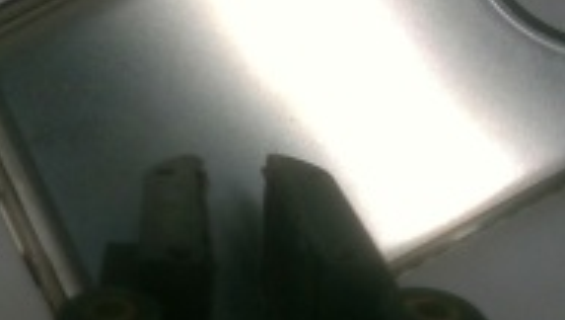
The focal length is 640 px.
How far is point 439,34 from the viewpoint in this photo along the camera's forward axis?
0.347 ft

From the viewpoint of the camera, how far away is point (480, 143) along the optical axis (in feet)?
0.34

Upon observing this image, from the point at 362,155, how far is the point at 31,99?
53 millimetres

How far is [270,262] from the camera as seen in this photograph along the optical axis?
0.09m

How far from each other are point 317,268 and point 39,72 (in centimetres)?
5.6

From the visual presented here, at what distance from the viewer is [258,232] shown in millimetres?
100

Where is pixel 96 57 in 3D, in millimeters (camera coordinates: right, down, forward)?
(-30, -17, 101)

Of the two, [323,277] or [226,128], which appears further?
[226,128]

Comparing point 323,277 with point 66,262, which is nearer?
point 323,277

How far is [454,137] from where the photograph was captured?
0.10 metres

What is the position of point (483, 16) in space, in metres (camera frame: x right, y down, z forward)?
(0.031, -0.022, 0.107)

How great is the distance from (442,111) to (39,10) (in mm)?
67

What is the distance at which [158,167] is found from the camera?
3.71 inches

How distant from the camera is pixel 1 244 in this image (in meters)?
0.10

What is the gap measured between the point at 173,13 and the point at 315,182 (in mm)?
36

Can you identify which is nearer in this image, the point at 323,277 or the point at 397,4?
the point at 323,277

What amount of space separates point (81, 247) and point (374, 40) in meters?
0.06

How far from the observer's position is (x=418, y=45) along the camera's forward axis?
4.15 inches

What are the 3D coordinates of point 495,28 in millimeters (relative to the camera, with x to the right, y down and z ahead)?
(32, -20, 107)

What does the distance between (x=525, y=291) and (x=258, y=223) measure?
40 mm

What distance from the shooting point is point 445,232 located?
0.335 feet
